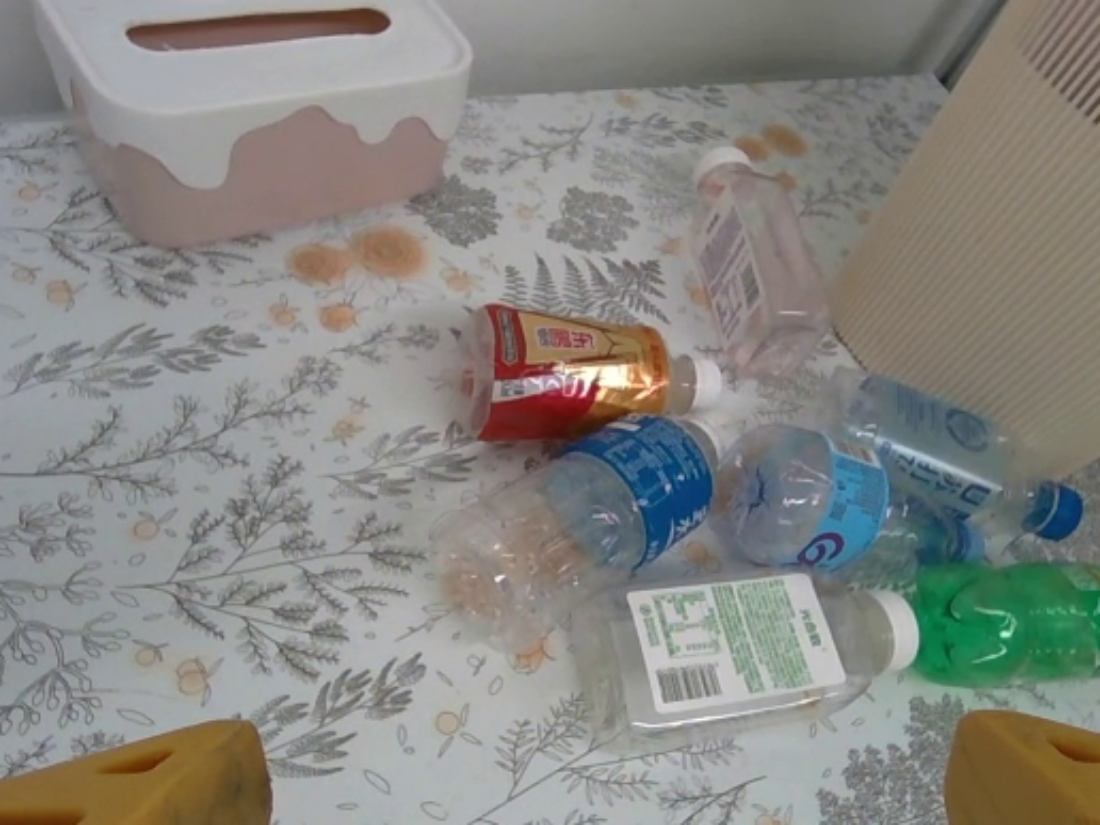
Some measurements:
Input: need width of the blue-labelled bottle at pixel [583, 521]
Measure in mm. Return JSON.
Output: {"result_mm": 63}
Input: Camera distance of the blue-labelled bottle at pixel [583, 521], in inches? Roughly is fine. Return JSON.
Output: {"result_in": 14}
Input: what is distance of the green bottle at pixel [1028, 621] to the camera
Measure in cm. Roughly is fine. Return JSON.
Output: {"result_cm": 40}
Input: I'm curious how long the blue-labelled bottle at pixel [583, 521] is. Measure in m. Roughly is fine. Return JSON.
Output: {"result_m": 0.15}
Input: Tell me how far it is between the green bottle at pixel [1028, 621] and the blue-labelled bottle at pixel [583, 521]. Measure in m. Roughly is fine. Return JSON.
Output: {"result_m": 0.22}
